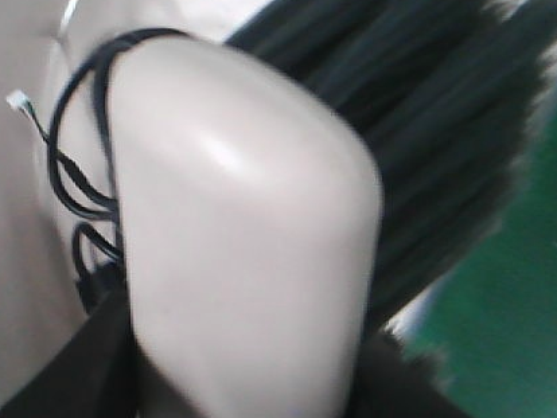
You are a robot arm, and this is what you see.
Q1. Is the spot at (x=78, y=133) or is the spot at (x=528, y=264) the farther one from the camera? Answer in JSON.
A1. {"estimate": "spot at (x=78, y=133)"}

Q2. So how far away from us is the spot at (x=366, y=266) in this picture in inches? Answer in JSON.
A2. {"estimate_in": 3.5}

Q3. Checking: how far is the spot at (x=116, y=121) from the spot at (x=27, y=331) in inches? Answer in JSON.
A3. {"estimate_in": 7.5}

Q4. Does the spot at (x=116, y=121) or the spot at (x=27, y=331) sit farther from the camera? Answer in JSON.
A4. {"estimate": "spot at (x=27, y=331)"}

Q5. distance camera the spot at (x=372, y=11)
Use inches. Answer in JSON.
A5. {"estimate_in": 6.3}

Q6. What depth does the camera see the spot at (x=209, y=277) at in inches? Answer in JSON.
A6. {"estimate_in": 3.4}

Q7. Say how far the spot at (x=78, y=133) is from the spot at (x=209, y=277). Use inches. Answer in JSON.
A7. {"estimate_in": 7.1}

